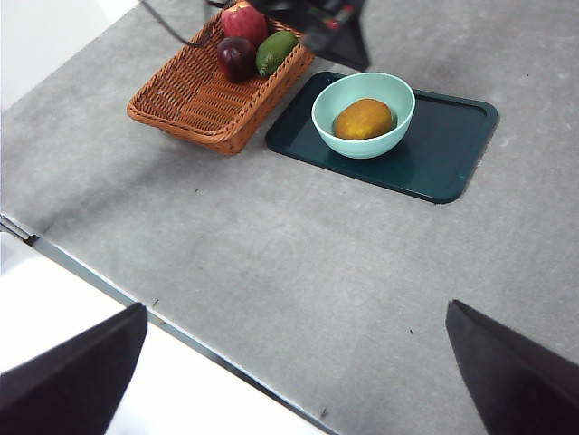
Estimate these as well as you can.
Q: How far do the fingertips need to slide left or right to match up with the tray located at <431, 165>?
A: Right by 158 mm.
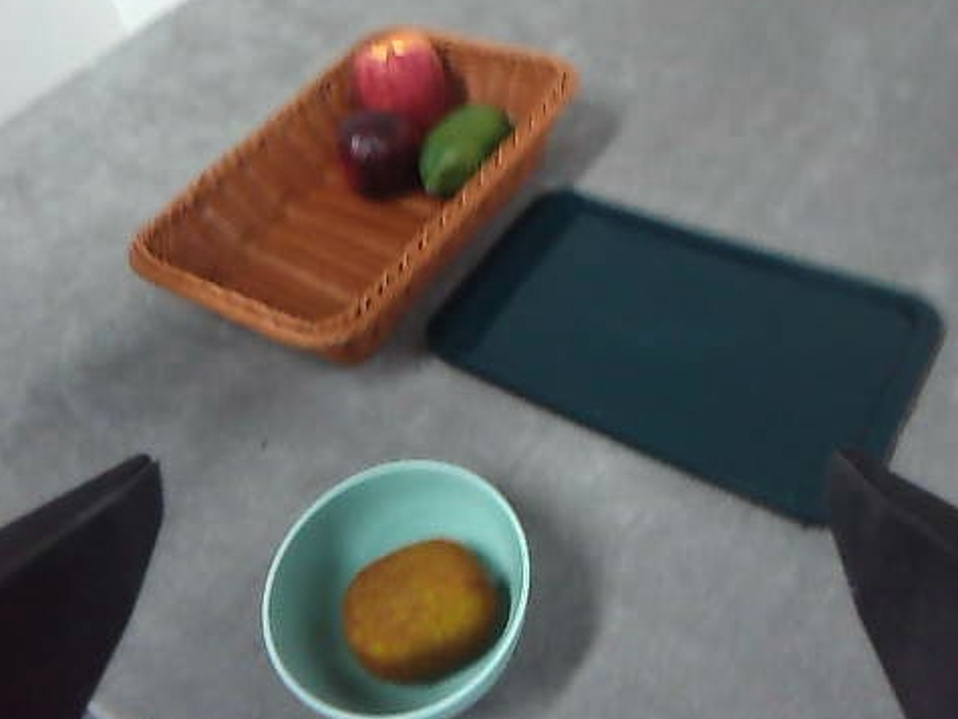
Q: How far do the fingertips need to slide left or right to match up with the bowl located at <389, 506>?
A: Left by 52 mm.
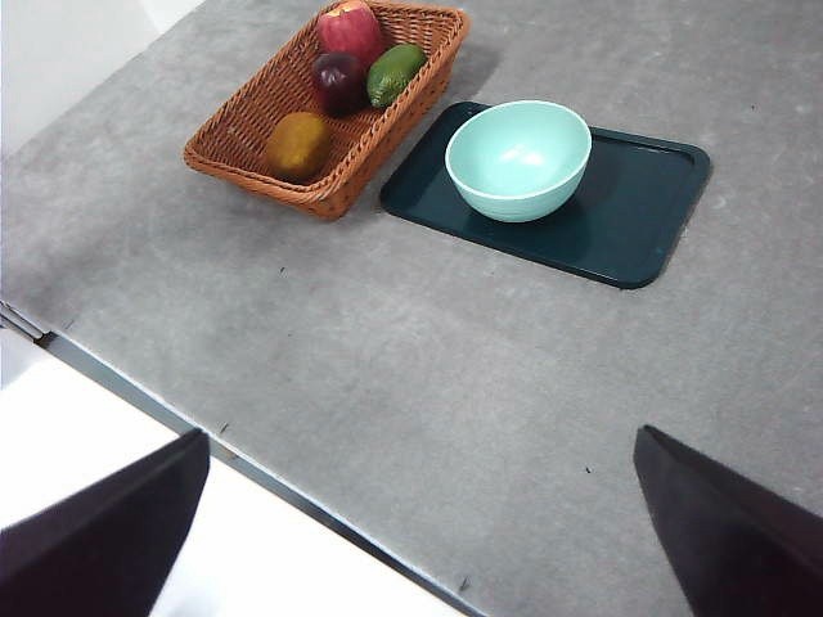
Q: How far do the fingertips need to slide left or right to match up with the tray located at <612, 237>?
A: Right by 158 mm.
